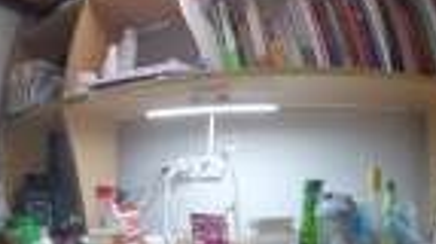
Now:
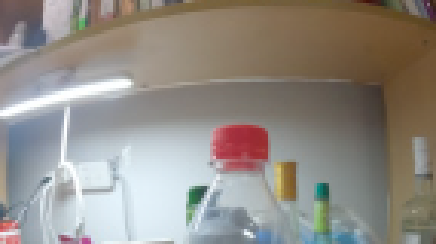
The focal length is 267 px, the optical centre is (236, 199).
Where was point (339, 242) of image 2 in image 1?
[399, 219]
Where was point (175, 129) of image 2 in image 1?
[276, 134]
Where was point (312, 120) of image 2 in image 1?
[375, 133]
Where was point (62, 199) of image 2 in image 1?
[174, 186]
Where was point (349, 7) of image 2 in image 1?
[416, 79]
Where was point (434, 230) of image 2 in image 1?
out of view
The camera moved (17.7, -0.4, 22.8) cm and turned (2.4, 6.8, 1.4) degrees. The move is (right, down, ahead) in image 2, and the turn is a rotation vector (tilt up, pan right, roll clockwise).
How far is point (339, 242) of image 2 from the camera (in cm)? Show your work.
Same point in image 1: (399, 219)
Lens distortion: too large to triangulate
Estimated depth ≈ 39.0 cm
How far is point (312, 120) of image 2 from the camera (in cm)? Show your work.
Same point in image 1: (375, 133)
Lens distortion: too large to triangulate
Estimated depth ≈ 63.2 cm
